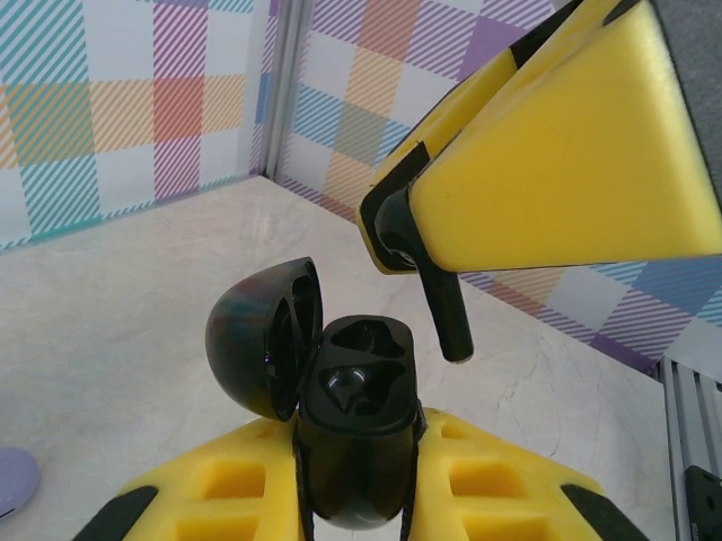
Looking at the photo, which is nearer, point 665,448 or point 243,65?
point 665,448

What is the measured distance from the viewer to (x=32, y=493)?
0.953 ft

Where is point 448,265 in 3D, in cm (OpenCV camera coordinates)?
(1.5, -0.1, 7.0)

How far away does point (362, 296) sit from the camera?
1.906 ft

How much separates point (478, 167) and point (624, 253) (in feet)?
0.076

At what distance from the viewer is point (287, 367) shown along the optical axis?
0.248 ft

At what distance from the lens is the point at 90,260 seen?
0.505 metres

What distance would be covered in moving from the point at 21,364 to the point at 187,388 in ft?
0.456

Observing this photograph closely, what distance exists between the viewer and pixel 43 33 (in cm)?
44.9

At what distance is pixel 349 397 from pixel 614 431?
0.526 m

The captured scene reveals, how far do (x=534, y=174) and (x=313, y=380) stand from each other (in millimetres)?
48

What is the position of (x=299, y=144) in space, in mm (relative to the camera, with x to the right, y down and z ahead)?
(-104, -239, 832)

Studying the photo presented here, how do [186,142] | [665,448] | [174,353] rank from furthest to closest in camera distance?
[186,142] → [665,448] → [174,353]

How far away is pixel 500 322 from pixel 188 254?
0.424 metres

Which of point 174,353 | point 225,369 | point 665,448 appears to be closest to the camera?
point 225,369

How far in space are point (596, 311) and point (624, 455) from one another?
10.30 inches

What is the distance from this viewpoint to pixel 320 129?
2.618 ft

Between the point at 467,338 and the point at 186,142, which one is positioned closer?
the point at 467,338

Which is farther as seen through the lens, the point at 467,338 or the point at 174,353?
the point at 174,353

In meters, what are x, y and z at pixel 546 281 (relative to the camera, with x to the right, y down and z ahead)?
(0.301, 0.014, 0.692)

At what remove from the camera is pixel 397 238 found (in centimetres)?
7.6

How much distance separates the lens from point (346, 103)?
0.755m

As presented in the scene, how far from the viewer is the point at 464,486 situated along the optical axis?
66 millimetres
